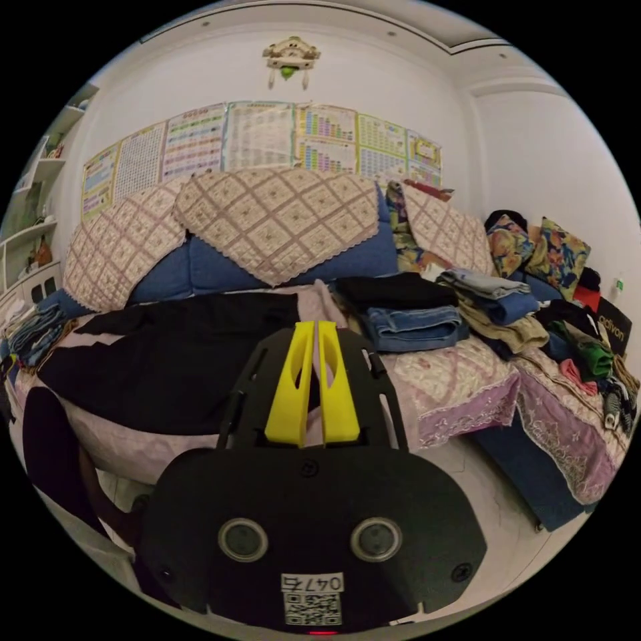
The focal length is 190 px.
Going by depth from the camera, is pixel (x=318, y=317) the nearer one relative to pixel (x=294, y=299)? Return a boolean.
True
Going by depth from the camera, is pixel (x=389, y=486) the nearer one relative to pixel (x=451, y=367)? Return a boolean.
True
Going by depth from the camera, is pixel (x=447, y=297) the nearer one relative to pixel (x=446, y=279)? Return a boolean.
True
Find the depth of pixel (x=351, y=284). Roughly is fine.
Around 513 millimeters.
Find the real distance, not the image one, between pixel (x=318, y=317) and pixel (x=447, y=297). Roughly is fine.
Approximately 370 millimeters.
